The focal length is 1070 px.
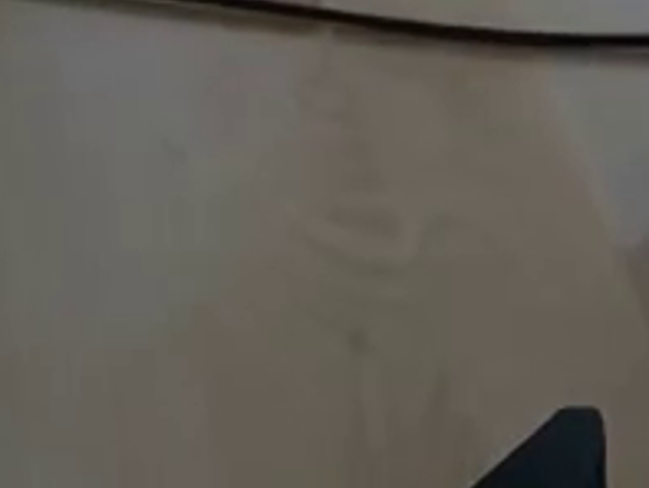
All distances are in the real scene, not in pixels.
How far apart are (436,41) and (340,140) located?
0.04 metres

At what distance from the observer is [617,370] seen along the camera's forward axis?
0.20 m

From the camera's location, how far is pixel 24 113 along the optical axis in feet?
0.84

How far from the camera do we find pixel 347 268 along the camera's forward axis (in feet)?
0.73

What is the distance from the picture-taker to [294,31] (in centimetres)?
27.3

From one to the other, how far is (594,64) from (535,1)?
29 millimetres

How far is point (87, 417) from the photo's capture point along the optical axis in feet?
0.66

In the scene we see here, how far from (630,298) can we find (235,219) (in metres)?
0.08

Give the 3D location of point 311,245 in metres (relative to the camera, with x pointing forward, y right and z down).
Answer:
(0.226, -0.002, 0.000)

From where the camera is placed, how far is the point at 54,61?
10.53 inches

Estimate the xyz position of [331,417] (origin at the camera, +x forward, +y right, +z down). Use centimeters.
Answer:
(19.8, 0.2, 3.1)

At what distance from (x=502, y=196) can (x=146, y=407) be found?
85 millimetres

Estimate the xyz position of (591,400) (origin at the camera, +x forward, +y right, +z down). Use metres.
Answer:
(0.196, 0.050, 0.029)

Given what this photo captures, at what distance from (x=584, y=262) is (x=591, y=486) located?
5.48 inches

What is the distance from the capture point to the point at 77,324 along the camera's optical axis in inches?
8.50

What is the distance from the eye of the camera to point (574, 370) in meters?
0.20

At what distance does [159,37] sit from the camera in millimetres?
272
